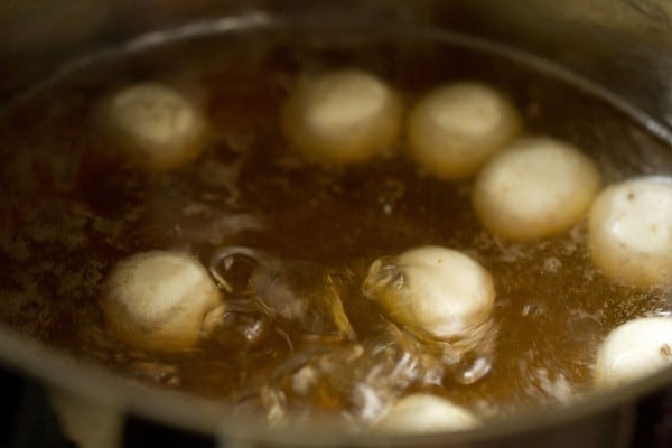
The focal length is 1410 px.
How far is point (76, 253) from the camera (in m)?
0.404
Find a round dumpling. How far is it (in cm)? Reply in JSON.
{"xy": [535, 189], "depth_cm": 41.4}
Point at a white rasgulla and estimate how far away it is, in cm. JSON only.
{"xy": [432, 290], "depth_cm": 38.1}
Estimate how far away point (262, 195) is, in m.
0.429
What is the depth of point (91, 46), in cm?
48.9
